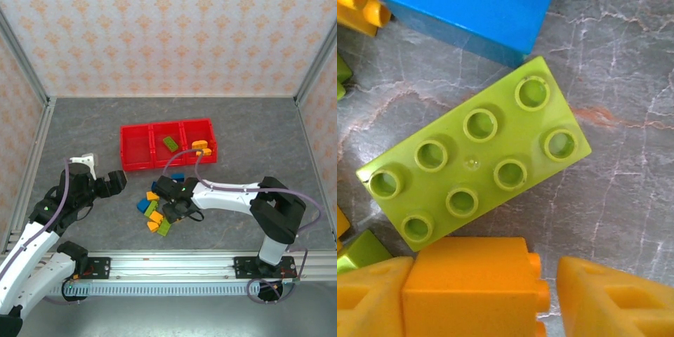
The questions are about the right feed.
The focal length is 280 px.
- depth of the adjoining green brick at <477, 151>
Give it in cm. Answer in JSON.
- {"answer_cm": 7.8}
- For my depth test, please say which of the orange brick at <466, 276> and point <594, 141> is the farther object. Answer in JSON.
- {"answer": "point <594, 141>"}
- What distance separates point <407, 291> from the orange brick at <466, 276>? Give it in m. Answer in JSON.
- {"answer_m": 0.017}
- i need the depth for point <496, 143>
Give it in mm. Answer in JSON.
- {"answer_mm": 77}
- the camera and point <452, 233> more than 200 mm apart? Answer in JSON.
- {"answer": false}
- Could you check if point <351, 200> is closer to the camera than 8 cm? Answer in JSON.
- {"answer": false}
